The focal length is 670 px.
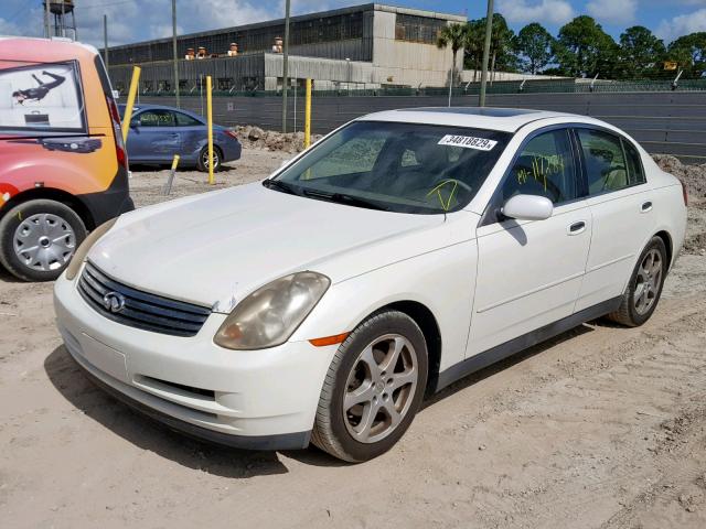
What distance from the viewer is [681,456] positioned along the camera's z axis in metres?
3.38

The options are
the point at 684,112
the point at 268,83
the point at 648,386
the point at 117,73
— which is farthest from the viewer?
the point at 117,73

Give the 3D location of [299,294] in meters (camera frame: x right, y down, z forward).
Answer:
(-0.23, 0.13, 2.83)

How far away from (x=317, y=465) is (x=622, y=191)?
2.98 m

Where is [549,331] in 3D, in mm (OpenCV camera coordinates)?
(1236, 419, 4223)

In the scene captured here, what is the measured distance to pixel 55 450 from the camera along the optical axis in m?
3.18

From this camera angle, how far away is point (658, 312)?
571 cm

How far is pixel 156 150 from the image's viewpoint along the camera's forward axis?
14.3 metres

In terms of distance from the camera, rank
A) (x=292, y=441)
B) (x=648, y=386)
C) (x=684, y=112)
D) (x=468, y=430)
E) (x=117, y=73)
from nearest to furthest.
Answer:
(x=292, y=441) → (x=468, y=430) → (x=648, y=386) → (x=684, y=112) → (x=117, y=73)

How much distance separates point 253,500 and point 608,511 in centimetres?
153

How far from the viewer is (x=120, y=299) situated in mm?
3055

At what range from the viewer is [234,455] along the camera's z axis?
127 inches

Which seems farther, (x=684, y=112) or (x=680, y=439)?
(x=684, y=112)

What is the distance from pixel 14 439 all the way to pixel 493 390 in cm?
261

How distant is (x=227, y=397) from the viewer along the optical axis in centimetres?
275

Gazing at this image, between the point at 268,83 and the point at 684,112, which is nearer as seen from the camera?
the point at 684,112

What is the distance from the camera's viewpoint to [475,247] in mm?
3508

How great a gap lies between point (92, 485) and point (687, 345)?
4118mm

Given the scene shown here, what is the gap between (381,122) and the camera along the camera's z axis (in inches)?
181

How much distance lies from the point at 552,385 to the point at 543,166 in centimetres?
136

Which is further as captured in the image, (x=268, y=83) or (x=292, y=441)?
(x=268, y=83)

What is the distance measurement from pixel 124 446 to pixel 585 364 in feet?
9.74

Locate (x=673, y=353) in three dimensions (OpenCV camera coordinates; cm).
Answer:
(227, 63, 478)
